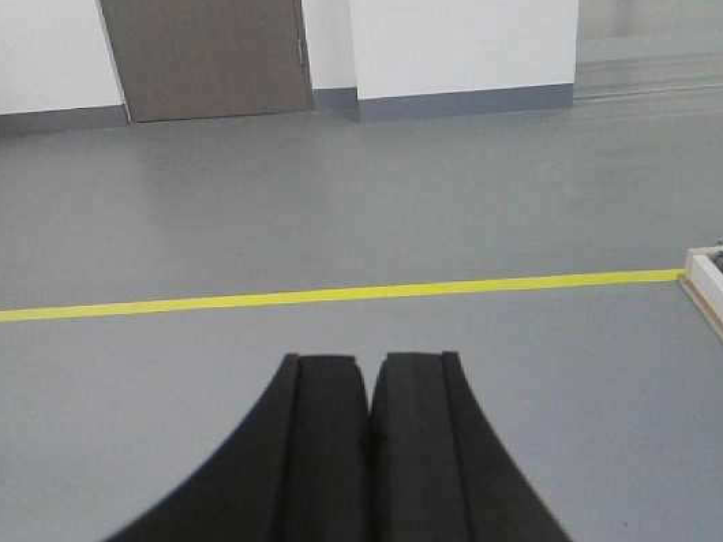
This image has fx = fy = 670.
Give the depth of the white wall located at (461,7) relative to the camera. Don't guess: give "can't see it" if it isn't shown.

About 2.7 metres

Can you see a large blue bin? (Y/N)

N

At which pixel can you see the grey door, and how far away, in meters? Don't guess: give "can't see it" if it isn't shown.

(202,18), 3.0 metres

